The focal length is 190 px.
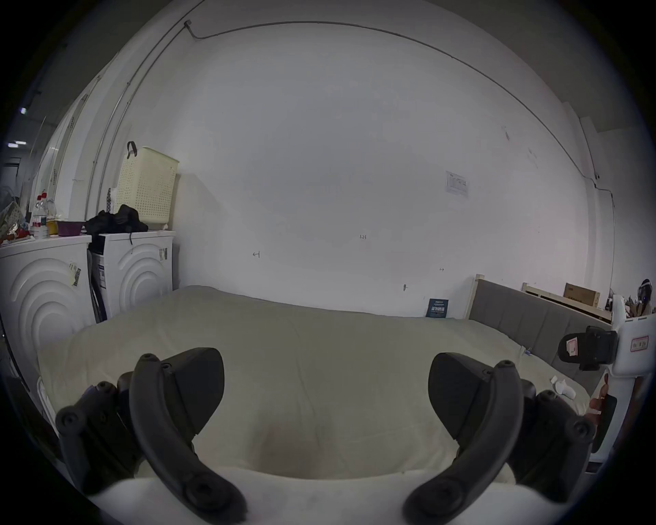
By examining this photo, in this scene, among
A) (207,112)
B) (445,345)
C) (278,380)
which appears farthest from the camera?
(207,112)

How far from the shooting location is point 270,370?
51.8cm

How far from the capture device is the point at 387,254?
120.4 cm

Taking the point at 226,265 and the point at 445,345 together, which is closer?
the point at 445,345

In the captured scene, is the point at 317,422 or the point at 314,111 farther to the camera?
the point at 314,111

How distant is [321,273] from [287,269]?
217 mm

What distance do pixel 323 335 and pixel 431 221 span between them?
3.305ft

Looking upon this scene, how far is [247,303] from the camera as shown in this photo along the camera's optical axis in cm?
104.4

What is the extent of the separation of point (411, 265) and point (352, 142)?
35.53 inches

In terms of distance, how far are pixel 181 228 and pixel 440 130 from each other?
2071mm

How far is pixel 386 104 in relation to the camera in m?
1.06

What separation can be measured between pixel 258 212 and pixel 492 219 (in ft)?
5.85

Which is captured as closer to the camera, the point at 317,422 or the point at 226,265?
the point at 317,422

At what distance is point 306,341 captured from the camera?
74.0 cm

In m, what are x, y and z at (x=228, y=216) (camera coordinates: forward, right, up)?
(1.139, -0.651, 0.306)

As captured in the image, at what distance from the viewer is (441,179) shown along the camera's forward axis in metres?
1.15

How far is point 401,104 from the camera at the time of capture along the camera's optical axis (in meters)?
1.06

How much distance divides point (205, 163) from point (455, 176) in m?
1.81

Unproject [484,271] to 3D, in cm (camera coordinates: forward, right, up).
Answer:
(124.8, 127.5, -6.3)

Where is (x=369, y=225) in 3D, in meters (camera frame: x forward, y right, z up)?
(1.177, 0.255, 0.235)

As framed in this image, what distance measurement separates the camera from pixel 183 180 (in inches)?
42.71

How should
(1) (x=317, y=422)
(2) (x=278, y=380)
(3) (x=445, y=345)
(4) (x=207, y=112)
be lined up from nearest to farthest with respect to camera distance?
1. (1) (x=317, y=422)
2. (2) (x=278, y=380)
3. (3) (x=445, y=345)
4. (4) (x=207, y=112)

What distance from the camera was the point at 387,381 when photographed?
53.4 cm
